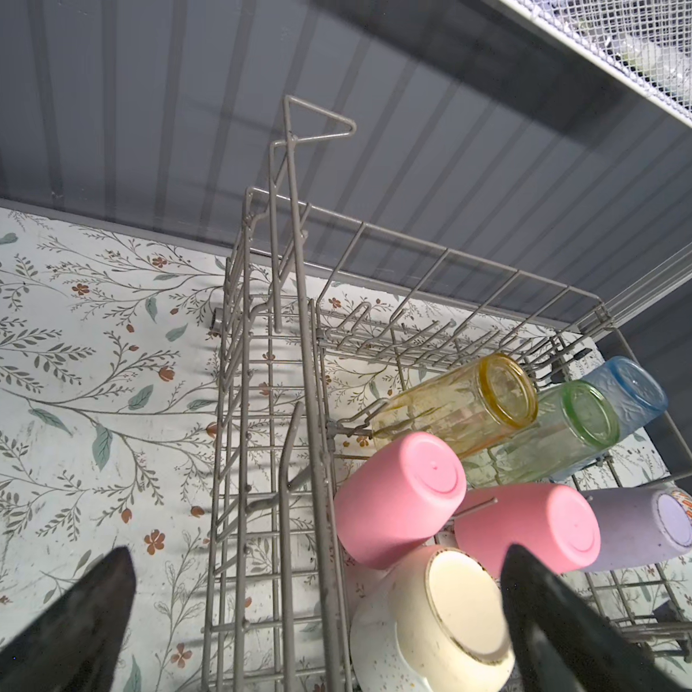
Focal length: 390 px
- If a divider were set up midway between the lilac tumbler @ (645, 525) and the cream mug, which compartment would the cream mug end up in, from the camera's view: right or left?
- left
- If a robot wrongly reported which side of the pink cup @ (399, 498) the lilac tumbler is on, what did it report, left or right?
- left
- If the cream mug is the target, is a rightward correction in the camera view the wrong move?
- no
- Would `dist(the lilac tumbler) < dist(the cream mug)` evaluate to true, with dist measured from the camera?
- no
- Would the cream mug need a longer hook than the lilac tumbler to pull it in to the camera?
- no
